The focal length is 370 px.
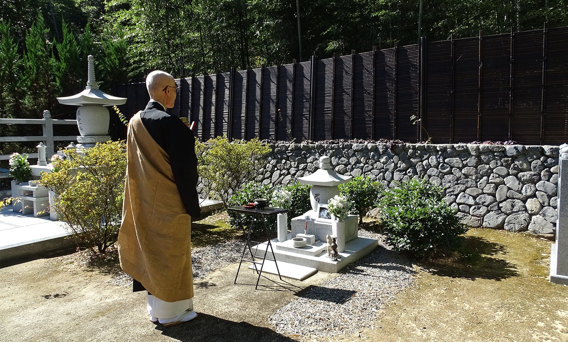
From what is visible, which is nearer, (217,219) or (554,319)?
(554,319)

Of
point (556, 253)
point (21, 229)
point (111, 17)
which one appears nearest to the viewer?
point (556, 253)

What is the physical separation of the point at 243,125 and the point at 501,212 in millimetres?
6474

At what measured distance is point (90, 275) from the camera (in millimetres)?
4816

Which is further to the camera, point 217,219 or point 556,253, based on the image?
point 217,219

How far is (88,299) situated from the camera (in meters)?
4.08

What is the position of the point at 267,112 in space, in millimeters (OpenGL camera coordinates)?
(-434, 1531, -9789)

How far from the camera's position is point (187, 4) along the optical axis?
1445cm

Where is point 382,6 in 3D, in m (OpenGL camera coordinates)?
(3.70, 6.20, -14.06)

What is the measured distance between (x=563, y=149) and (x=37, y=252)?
719cm

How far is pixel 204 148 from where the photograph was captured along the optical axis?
770 centimetres

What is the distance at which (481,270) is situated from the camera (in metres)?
4.91

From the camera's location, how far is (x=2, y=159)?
10.2 m

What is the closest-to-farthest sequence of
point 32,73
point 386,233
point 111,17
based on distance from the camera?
point 386,233 < point 32,73 < point 111,17

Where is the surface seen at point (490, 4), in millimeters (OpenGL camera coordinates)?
(7440, 6011, -13500)

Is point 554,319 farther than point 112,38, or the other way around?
point 112,38

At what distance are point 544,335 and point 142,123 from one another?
3964 mm

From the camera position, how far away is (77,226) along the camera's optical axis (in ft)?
17.9

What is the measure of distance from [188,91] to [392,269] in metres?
8.68

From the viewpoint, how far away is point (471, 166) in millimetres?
6832

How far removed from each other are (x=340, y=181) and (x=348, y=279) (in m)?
1.62

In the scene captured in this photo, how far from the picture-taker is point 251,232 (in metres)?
6.59

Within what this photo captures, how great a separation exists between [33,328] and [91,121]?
582cm
